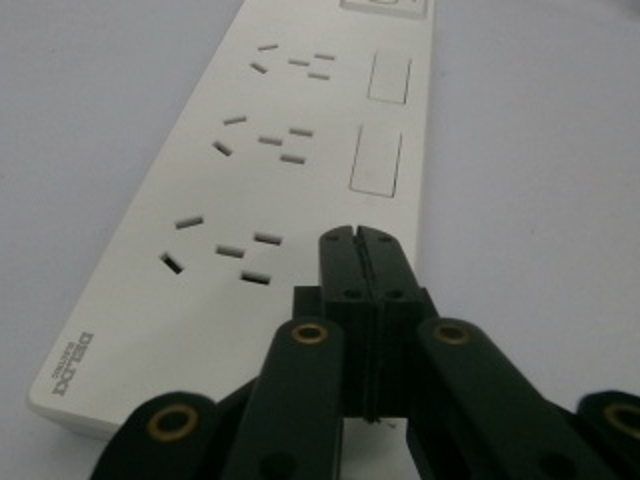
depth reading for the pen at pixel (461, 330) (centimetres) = not in view
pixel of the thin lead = not in frame
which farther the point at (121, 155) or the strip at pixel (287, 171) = point at (121, 155)
